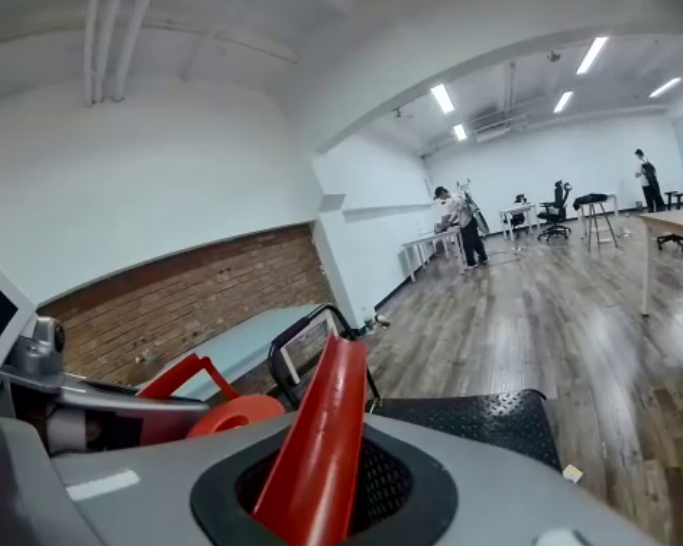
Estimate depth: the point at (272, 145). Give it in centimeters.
About 202.4 cm
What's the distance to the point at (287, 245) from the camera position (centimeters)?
About 211.5 cm
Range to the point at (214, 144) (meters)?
About 1.553 m
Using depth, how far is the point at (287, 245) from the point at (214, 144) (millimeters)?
About 1119 mm
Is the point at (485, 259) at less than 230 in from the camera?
Yes
